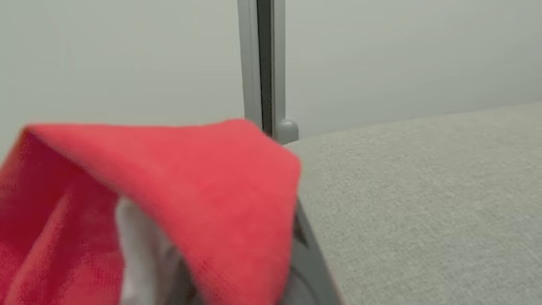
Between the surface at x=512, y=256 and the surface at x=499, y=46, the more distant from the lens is the surface at x=499, y=46.
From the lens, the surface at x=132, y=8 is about 68.1 cm away.
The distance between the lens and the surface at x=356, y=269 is 33.1 cm.
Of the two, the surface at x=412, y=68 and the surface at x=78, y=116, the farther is the surface at x=412, y=68.
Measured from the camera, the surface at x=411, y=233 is 35.2 cm away.
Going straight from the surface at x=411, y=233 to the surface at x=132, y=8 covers 53.1 cm.
